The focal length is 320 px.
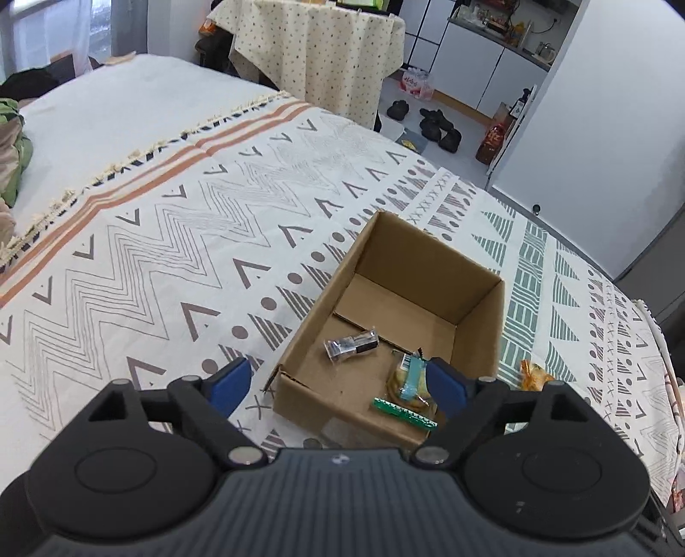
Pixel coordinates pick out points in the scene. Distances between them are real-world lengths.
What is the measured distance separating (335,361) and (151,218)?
306 millimetres

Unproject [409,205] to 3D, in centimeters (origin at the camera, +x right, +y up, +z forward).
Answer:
(11.7, 13.3, 51.4)

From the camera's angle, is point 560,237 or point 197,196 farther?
point 560,237

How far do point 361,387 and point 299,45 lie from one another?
79.0 centimetres

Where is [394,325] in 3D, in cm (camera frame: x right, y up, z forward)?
(6.0, -4.4, 34.4)

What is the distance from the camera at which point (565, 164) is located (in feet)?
3.720

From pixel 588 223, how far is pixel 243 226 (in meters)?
1.628

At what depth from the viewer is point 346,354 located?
0.287 m

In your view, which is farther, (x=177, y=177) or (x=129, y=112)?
(x=129, y=112)

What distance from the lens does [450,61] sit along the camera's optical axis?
1.999 m

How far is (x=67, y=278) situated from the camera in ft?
0.943

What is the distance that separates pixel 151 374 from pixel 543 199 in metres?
1.675

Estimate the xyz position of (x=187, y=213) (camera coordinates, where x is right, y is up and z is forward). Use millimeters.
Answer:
(-205, 97, 387)

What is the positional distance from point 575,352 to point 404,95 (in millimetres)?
2292

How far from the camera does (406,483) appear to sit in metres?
0.051

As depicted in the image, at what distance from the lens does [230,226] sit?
38.7 centimetres

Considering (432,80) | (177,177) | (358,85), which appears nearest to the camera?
(177,177)

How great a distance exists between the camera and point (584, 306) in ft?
1.491

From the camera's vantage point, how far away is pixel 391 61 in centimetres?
78.7

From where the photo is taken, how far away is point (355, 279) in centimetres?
36.8

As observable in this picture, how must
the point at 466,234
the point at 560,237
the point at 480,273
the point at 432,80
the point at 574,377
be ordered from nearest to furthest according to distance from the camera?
the point at 480,273, the point at 574,377, the point at 466,234, the point at 560,237, the point at 432,80

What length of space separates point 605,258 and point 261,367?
5.876ft
